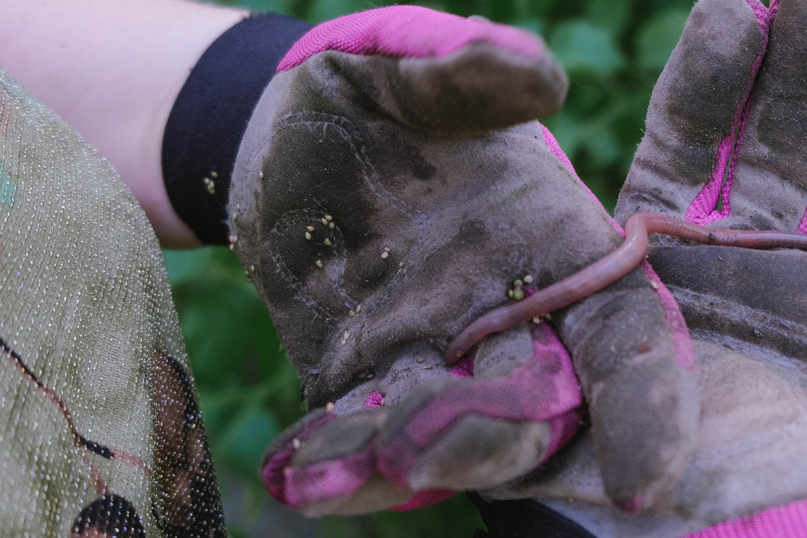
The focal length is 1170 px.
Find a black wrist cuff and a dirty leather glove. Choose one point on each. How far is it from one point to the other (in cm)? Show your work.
Black wrist cuff: at (221, 118), depth ≈ 33.3 cm
Dirty leather glove: at (427, 254), depth ≈ 28.5 cm
Difference across the image ≈ 7.2 cm
Depth difference = 33.3 − 28.5 = 4.8 cm
Straight-line distance = √(difference across the image² + depth difference²) = √(7.2² + 4.8²) = 8.7 cm
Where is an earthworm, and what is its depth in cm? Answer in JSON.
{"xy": [643, 246], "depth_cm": 27.3}
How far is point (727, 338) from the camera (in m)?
0.29
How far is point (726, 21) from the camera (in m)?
0.30
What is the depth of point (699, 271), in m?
0.30
